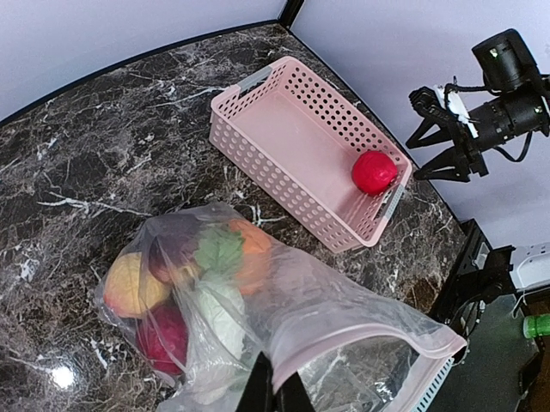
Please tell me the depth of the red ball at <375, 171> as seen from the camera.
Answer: 45.6cm.
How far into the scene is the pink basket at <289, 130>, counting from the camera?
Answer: 50.8cm.
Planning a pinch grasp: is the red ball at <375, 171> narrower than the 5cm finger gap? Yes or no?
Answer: No.
